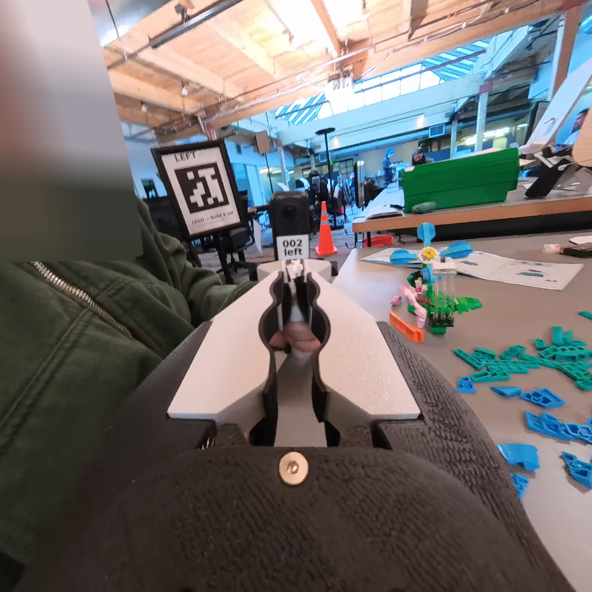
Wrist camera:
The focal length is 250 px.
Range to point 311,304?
approximately 130 mm
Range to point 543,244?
approximately 551 mm
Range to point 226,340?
approximately 87 mm
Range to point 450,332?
approximately 321 mm
